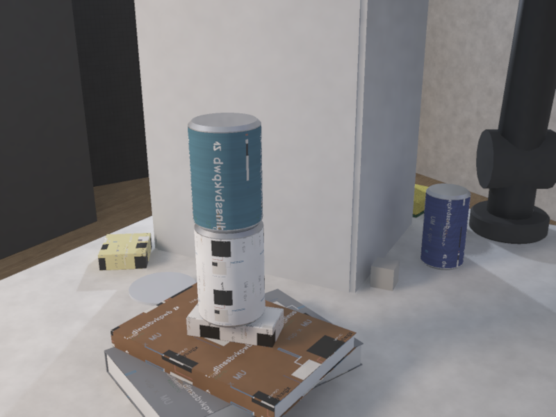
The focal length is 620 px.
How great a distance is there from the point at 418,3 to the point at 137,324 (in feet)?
2.074

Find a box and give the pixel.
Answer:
[125,251]

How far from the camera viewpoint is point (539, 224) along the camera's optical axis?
1.045 m

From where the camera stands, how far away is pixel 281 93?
84.1cm

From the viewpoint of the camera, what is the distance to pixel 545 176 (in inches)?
40.32

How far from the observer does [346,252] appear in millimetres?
875

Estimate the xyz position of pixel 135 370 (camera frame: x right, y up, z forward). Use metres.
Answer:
(-0.154, -0.176, 0.672)

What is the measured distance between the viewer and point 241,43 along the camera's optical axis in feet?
2.772

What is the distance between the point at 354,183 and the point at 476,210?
36.8cm

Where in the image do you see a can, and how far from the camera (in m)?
(226, 172), 0.603 m

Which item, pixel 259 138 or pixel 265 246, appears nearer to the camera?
pixel 259 138

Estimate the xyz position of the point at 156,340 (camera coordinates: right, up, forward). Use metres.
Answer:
(-0.135, -0.147, 0.688)

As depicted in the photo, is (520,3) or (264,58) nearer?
(264,58)

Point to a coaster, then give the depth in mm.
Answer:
(158, 287), 905 mm

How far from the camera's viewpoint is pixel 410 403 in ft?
2.176

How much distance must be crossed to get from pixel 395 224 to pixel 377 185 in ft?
0.493

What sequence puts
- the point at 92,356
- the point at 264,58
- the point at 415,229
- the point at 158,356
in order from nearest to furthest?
the point at 158,356
the point at 92,356
the point at 264,58
the point at 415,229

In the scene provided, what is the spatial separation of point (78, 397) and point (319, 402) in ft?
0.859

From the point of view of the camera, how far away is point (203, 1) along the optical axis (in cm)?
85.1

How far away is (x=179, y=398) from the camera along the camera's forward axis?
0.627 meters
